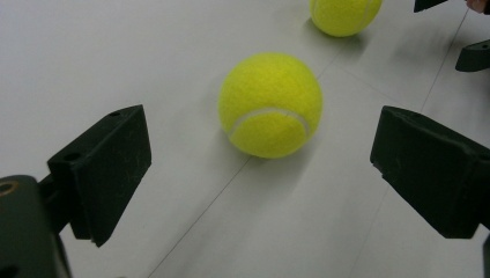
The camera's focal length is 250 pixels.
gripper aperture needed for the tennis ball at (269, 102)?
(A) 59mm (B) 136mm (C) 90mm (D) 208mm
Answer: A
